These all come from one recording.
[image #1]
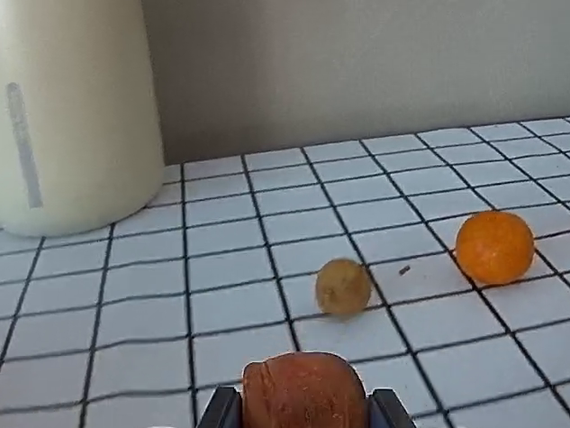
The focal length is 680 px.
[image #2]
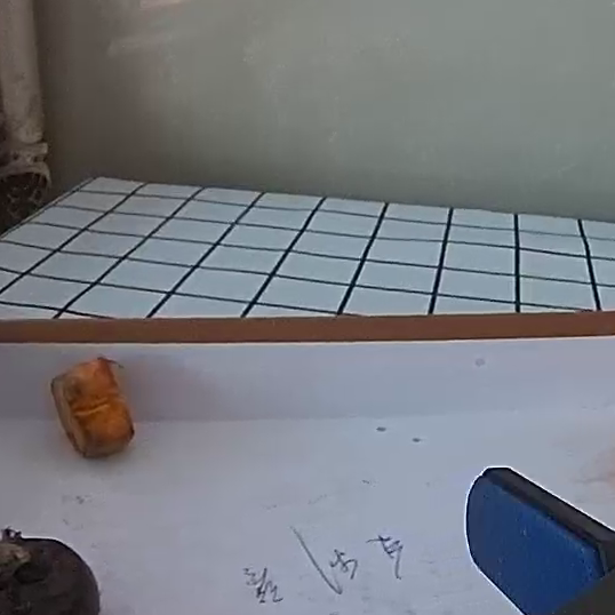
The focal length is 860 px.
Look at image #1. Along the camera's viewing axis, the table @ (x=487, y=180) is 44.7 centimetres out.
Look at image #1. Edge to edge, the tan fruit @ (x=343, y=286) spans 2.7 centimetres.
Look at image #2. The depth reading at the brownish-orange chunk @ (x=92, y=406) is 31.2 centimetres.
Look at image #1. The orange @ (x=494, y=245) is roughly 4.1 centimetres across.
